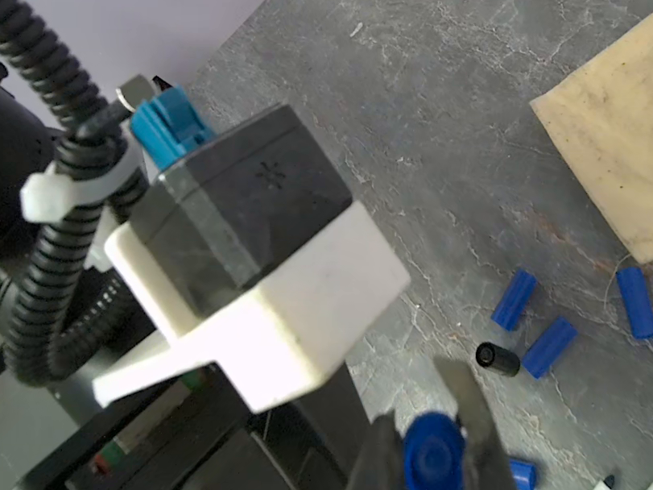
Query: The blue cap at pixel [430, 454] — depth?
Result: I'd say 3.5 in.
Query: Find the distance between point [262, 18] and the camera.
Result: Looks like 24.3 in.
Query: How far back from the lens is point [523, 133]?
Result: About 14.1 in.
